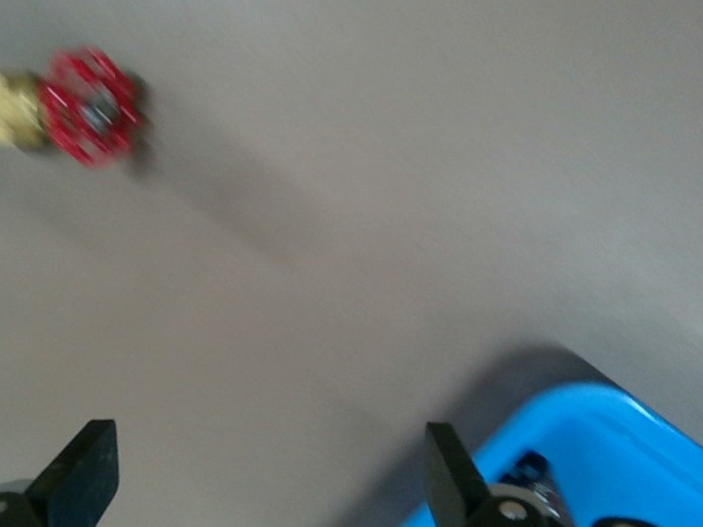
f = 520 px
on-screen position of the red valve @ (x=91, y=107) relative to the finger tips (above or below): above
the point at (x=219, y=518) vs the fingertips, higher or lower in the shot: lower
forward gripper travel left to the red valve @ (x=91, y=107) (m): 0.080
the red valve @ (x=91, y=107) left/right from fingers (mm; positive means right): -85
